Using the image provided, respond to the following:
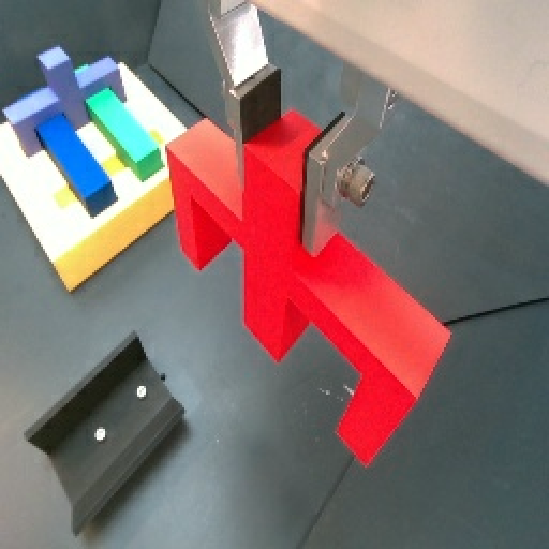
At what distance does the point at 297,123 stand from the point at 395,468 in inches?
11.18

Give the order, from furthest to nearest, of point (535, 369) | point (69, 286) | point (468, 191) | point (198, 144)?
point (69, 286) > point (468, 191) > point (535, 369) > point (198, 144)

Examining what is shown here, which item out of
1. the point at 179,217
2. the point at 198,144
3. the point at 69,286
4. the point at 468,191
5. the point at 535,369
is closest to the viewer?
the point at 198,144

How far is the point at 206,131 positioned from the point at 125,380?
275mm

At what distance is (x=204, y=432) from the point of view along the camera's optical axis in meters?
0.37

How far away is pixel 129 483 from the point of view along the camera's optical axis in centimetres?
33.9

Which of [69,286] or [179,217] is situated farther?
[69,286]

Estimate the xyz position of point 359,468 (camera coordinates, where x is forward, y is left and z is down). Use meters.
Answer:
(0.342, -0.093, 0.150)

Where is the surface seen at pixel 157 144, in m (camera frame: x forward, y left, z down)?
(0.448, 0.149, -0.131)

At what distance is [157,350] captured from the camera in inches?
15.93

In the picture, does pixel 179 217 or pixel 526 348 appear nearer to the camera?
pixel 179 217

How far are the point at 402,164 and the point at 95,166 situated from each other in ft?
1.29

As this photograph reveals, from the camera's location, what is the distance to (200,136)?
0.611ft

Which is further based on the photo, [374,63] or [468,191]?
[468,191]

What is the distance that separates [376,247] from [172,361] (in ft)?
0.95

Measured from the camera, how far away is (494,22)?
0.06m

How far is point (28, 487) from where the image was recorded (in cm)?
33.2

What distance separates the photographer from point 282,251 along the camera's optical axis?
14.6 centimetres

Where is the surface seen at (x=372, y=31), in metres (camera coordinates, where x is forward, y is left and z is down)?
(0.073, -0.023, -0.040)

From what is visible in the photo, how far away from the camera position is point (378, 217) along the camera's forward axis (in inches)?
17.85

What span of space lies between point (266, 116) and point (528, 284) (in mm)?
381

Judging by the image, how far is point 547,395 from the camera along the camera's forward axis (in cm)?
29.5

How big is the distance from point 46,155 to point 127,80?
0.545ft
